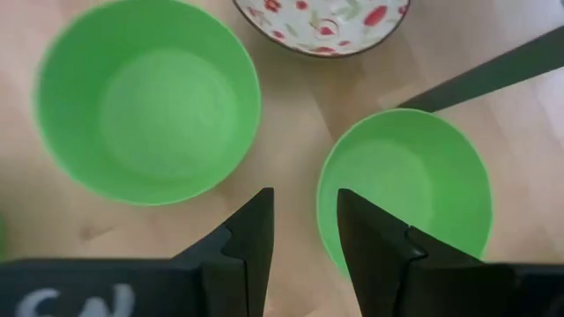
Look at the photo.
[request] Range to the spot at pixel (101, 167)?
[reply] about 17.0cm
[request] Range to the spot at pixel (256, 221)?
[reply] about 7.5cm
[request] Range to the spot at pixel (15, 192)?
[reply] about 18.4cm
[request] Range to the spot at pixel (331, 255)?
[reply] about 19.3cm
[request] Range to the spot at pixel (314, 20)?
[reply] about 21.5cm
[request] Range to the spot at pixel (85, 223)?
[reply] about 19.0cm
